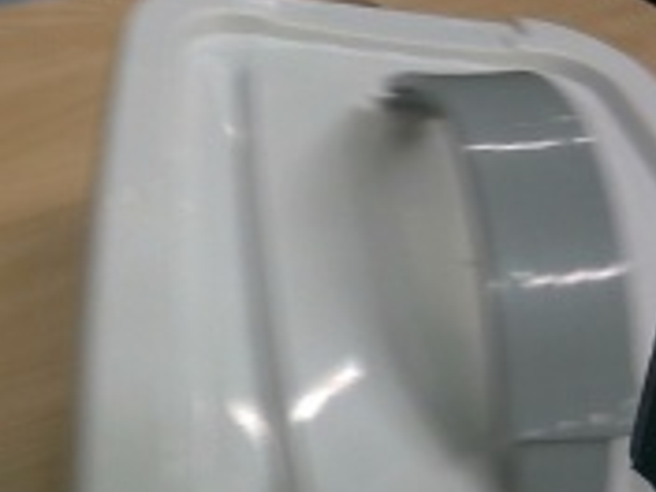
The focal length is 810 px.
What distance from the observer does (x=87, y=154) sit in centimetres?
38.7

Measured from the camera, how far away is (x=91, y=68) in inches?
17.33

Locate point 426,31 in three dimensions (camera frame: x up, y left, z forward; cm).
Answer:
(7.2, -3.1, 28.8)

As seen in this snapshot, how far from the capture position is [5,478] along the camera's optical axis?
25.6cm

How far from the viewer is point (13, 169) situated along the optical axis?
36.6cm

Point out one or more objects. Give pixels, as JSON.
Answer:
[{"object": "lid", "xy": [214, 162]}]

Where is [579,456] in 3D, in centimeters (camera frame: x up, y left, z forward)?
(-4.5, -5.2, 18.3)

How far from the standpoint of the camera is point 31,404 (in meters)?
0.279

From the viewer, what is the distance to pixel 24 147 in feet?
1.246

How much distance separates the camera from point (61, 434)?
0.903 feet

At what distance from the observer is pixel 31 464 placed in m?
0.263
